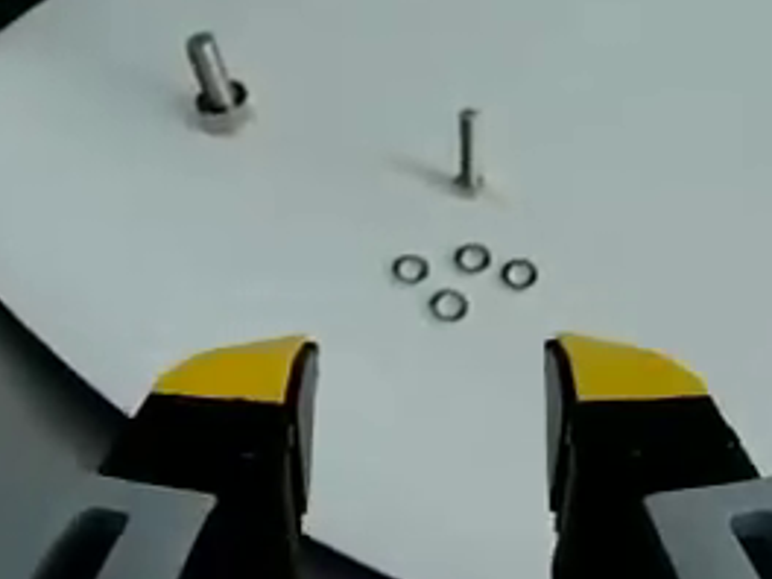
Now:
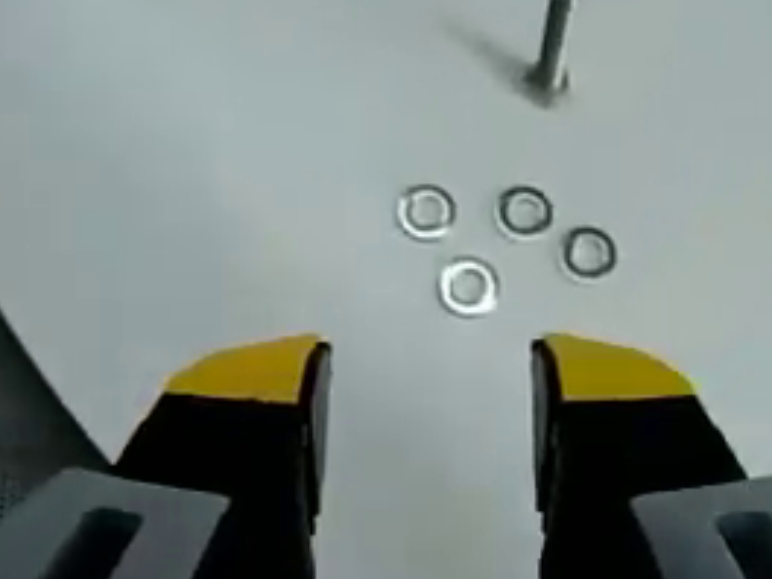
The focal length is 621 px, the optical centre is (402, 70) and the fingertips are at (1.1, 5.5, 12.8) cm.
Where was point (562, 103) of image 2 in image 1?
[483, 196]
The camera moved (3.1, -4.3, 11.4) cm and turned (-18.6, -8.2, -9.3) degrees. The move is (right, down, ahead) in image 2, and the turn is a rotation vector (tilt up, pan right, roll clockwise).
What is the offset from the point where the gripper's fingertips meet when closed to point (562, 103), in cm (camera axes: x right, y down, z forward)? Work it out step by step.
Match in image 1: (483, 196)
Lens distortion: small
With the camera's turn undone = (483, 196) rotated by (18.6, 8.2, 9.3) degrees = (569, 12)
Parallax in y = 12 - 103 = -91 px
Pixels from centre = 12 - 70 = -58 px
Depth = (focal length * move down - pixels from centre * move ahead) / parallax = (621 * (-4.3) - (-58) * 11.4) / (-91) = (-2670.3 - (-661.2)) / (-91) = -2009.1 / (-91) = 22.1 cm
Right of the camera = (x - centre x) * depth / focal length = (562 - 402) * 22.1 / 621 = 5.7 cm
Down from the camera = (y - centre y) * depth / focal length = (103 - 70) * 22.1 / 621 = 1.2 cm
Offset = (right, down, depth) - fingertips = (5.7, 1.2, 22.1) - (1.1, 5.5, 12.8) = (4.6, -4.3, 9.3) cm
Would the fingertips close on that exact spot? no
